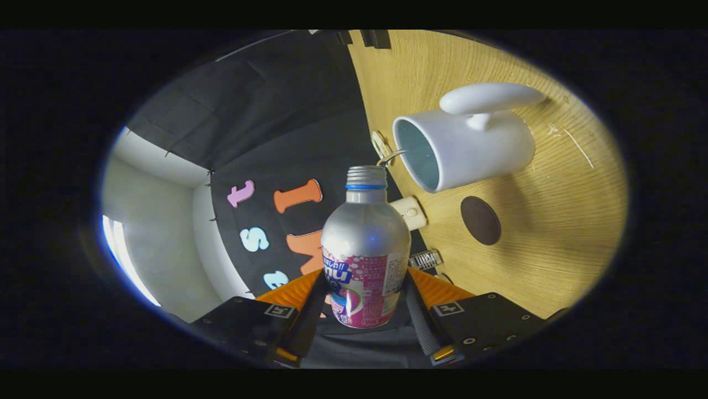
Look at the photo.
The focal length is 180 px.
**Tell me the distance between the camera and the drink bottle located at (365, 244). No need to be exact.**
That's 10 cm.

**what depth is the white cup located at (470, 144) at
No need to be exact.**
I'd say 9 cm.

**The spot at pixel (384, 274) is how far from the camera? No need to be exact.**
10 cm, roughly.

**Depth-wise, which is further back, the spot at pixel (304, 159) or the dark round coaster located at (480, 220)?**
The spot at pixel (304, 159) is the more distant one.

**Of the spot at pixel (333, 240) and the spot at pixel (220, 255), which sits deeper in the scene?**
The spot at pixel (220, 255) is the more distant one.

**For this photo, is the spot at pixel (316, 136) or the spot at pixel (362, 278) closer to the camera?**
Closer: the spot at pixel (362, 278)

